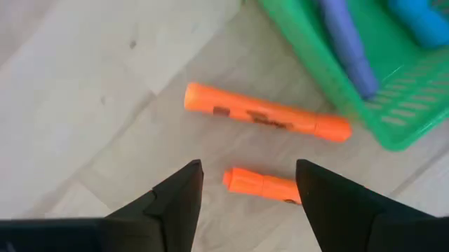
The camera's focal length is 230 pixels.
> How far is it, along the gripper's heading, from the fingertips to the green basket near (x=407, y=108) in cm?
2.9cm
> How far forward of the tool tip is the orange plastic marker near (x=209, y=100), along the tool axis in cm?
5.1cm
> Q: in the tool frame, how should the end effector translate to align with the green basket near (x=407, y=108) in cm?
right by 9.4cm; up by 2.2cm
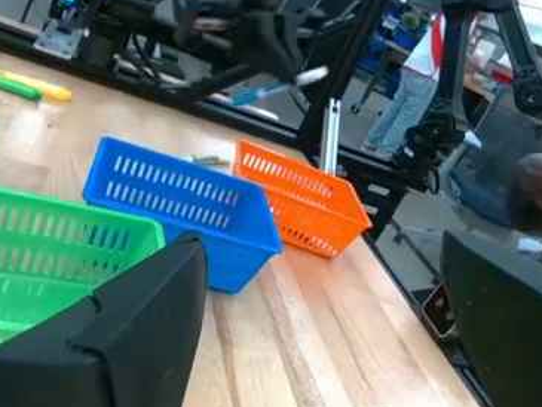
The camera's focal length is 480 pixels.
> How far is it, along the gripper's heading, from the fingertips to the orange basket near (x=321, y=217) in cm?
34.4cm
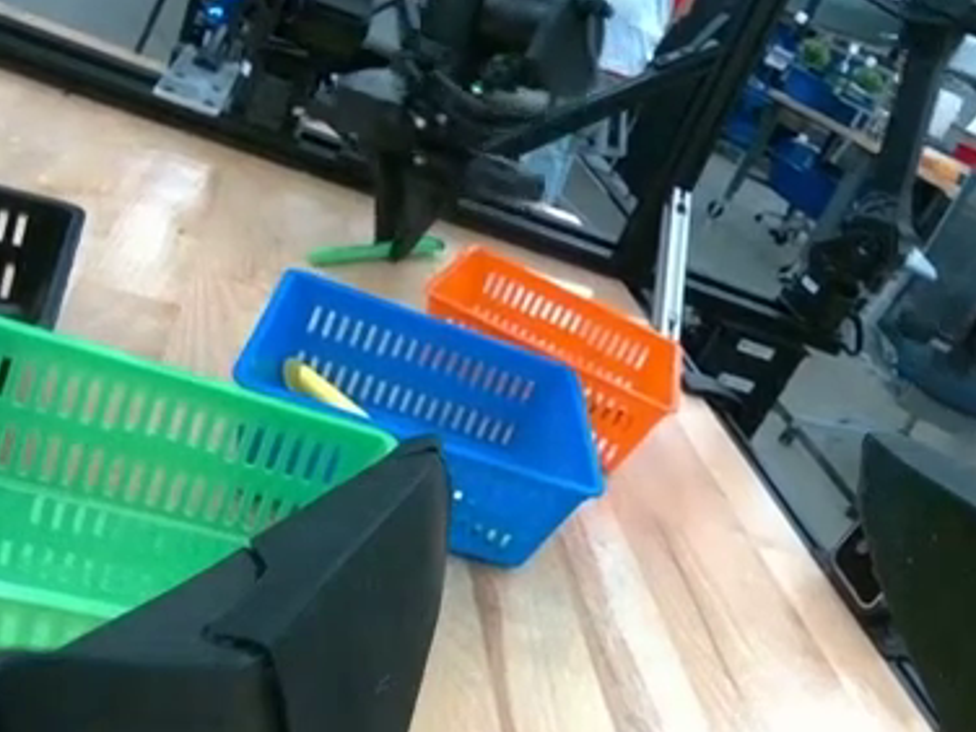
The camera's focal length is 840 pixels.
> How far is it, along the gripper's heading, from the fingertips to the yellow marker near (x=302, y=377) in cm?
25.8cm
